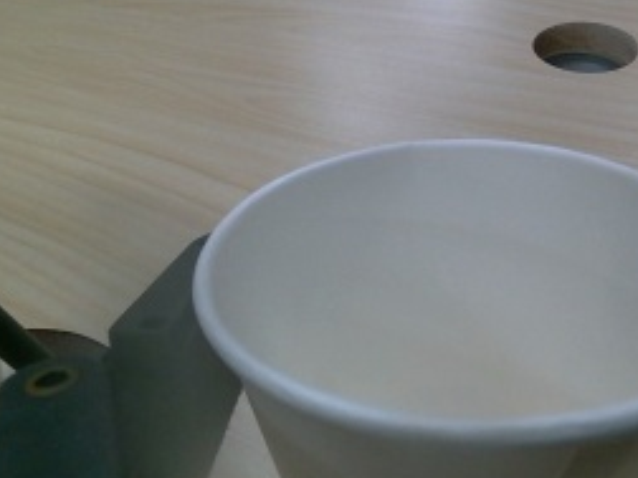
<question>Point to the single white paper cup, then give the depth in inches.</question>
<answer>(464, 342), 3.7 inches</answer>
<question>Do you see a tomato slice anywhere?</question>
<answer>No.</answer>
